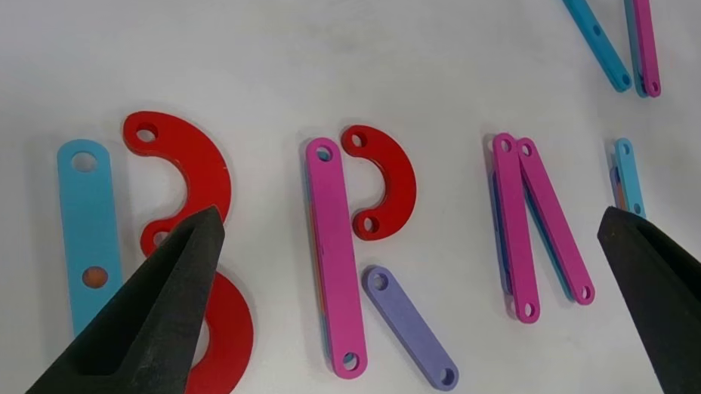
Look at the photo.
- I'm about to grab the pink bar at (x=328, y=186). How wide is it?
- About 2.1 centimetres
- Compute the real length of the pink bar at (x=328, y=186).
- About 13.1 centimetres
